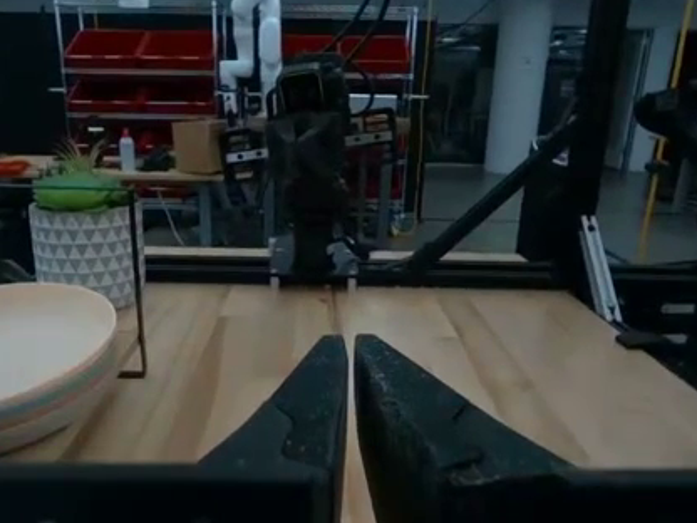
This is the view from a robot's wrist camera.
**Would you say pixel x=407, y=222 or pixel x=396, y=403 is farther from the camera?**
pixel x=407, y=222

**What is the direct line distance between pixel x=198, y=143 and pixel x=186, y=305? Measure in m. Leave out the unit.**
2.24

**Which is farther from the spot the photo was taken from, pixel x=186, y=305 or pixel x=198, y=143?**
pixel x=198, y=143

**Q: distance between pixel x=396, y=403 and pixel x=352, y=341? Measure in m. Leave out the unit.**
0.53

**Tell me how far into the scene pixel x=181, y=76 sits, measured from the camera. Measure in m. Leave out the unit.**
3.86

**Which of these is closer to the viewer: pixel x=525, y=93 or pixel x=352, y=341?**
pixel x=352, y=341

